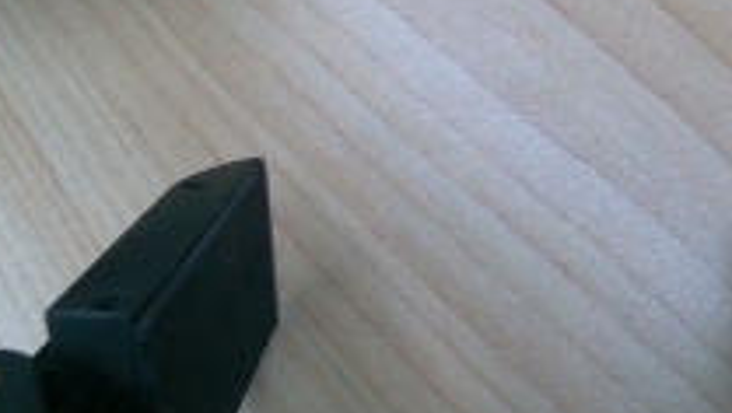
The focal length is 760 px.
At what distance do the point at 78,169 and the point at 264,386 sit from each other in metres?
0.044

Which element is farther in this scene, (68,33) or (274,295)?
(68,33)

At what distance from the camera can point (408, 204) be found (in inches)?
4.41

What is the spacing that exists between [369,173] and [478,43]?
0.094ft

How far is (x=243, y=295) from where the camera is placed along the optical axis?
0.082 m

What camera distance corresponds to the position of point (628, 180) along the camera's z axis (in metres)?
0.110

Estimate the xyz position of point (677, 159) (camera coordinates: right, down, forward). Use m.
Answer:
(0.047, -0.007, 0.110)

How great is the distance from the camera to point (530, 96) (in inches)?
4.60

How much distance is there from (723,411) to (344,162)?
0.063 meters

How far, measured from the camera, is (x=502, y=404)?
3.93 inches

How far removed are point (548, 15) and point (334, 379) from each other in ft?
0.220

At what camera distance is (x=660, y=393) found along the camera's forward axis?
0.321ft

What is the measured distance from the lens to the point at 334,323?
106 millimetres

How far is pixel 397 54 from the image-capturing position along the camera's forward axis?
12.2cm

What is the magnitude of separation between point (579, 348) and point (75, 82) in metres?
0.088

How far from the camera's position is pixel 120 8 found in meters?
0.131

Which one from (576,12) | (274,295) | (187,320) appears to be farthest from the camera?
(576,12)

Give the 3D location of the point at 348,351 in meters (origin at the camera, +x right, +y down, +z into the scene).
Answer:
(-0.002, 0.019, 0.105)

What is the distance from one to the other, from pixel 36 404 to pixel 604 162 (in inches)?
3.22

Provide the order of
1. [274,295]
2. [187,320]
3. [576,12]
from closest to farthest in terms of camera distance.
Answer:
[187,320]
[274,295]
[576,12]

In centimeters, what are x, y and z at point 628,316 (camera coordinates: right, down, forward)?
(3.6, 1.5, 10.2)

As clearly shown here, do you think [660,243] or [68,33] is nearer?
[660,243]

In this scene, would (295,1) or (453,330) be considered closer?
(453,330)
